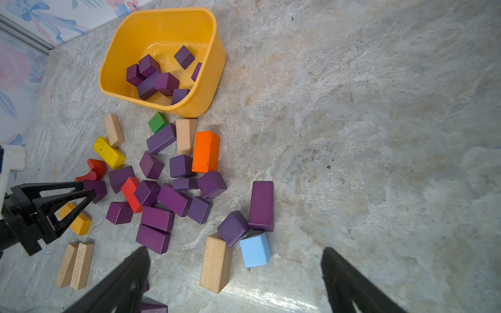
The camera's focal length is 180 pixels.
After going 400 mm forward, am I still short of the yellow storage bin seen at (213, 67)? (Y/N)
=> N.
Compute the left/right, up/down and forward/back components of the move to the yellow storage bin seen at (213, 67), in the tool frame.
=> Shift 0.046 m to the left, 0.080 m up and 0.266 m forward.
